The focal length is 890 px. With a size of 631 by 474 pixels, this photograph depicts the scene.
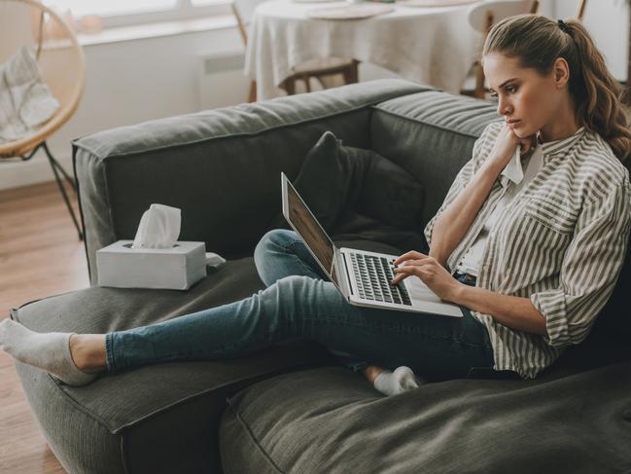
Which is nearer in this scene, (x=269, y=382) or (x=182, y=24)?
(x=269, y=382)

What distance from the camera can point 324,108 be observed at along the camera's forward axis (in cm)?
257

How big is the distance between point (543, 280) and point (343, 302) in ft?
1.28

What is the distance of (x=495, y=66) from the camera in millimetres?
1729

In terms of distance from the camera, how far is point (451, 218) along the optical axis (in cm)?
194

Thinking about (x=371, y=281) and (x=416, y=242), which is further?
(x=416, y=242)

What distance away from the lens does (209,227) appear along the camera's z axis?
2350 mm

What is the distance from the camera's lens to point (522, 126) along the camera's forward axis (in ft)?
5.70

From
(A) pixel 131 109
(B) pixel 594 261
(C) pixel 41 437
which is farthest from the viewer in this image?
(A) pixel 131 109

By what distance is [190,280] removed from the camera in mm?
2131

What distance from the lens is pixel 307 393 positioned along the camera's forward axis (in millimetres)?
1674

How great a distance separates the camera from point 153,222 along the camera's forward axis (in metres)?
2.14

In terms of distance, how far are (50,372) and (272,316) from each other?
0.48m

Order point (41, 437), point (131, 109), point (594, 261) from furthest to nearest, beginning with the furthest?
point (131, 109) → point (41, 437) → point (594, 261)

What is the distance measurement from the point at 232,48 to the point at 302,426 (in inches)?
142

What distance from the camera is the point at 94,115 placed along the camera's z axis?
457cm

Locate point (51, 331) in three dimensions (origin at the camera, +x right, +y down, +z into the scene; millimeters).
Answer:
(-590, 211, 1978)

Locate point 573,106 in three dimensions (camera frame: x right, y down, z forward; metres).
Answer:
(0.51, -0.26, 1.77)

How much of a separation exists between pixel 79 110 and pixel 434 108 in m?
2.61

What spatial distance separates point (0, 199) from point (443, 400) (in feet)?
10.4

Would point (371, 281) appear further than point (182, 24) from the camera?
No

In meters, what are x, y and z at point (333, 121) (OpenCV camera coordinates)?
(0.05, -0.33, 2.55)

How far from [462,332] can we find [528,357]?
0.43 ft
